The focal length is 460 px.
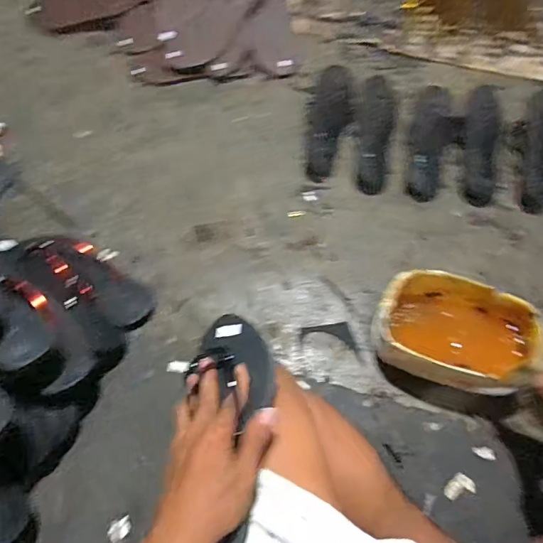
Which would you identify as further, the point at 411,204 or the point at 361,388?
the point at 411,204

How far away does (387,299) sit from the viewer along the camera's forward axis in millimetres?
593

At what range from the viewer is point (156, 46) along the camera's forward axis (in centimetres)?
92.0

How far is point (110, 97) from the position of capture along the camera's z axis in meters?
0.901

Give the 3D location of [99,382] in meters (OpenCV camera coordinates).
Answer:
(-0.238, 0.154, 0.635)

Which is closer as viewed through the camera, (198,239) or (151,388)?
(151,388)

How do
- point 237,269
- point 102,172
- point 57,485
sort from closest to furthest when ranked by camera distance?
point 57,485, point 237,269, point 102,172

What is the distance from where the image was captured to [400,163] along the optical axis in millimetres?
792

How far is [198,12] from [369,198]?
1.677 feet

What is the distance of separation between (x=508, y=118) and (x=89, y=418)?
818mm

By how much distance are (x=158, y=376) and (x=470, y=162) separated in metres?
0.615

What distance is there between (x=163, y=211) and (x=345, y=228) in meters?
0.313

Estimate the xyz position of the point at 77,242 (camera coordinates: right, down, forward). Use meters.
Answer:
(-0.310, -0.046, 0.733)

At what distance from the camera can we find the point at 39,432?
56.1cm

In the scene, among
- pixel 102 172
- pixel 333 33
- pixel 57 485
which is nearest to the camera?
pixel 57 485

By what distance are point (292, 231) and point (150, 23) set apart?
55.2cm

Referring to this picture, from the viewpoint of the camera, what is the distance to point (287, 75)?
0.876m

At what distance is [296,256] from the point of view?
72.6cm

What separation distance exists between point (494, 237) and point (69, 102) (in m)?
0.817

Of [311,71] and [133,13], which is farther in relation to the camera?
[133,13]

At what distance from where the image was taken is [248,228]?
0.746 meters

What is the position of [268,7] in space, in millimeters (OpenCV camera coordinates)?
(-6, -518, 899)

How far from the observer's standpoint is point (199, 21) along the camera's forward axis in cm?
90.1
